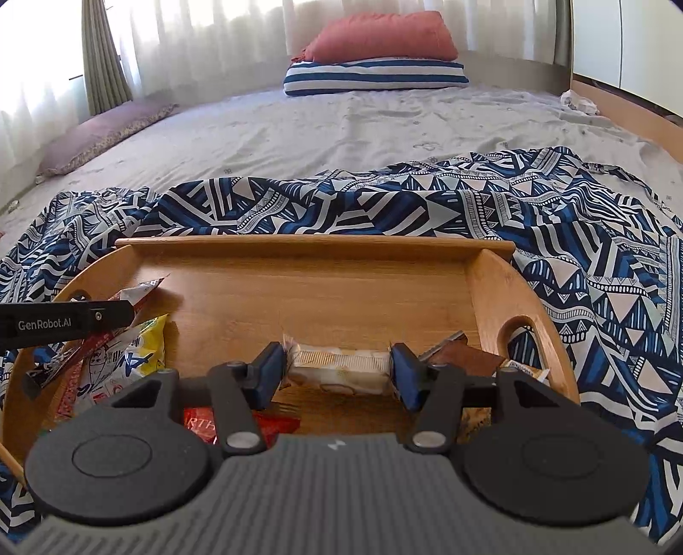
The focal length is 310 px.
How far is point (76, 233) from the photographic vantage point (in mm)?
330

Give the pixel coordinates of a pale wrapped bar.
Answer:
[340, 367]

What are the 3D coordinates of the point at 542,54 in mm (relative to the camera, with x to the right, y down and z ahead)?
(949, -1009, 979)

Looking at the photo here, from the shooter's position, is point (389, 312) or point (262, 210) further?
point (262, 210)

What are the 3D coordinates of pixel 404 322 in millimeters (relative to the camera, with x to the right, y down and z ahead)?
(42, 31, 195)

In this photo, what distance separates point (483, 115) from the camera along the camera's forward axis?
61.4 centimetres

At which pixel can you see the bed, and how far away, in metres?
[320,132], 0.552 metres

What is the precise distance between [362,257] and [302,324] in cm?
7.2

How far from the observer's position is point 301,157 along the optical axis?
1.480ft

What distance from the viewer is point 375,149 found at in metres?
0.457

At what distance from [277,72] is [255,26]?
26.1cm

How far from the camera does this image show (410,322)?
19.4 cm

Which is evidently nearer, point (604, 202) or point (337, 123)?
point (604, 202)

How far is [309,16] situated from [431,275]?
4.553ft

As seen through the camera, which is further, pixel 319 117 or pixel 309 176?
pixel 319 117

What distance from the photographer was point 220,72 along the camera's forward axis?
1.212m

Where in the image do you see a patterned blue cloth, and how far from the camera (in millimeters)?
(576, 239), 231 millimeters

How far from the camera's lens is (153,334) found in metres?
0.181

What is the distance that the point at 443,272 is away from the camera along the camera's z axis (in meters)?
0.225

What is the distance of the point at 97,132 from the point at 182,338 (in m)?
1.307
